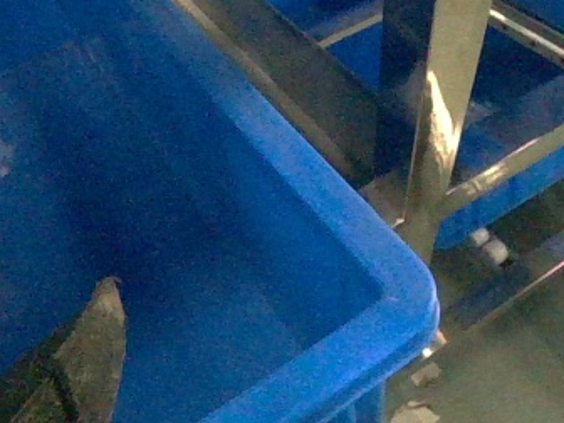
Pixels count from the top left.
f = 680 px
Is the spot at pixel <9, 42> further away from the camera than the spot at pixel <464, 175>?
Yes

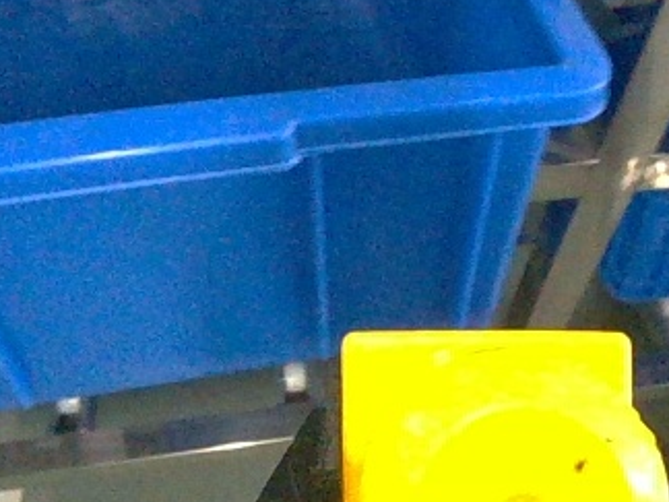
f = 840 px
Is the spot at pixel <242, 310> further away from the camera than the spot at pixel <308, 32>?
No

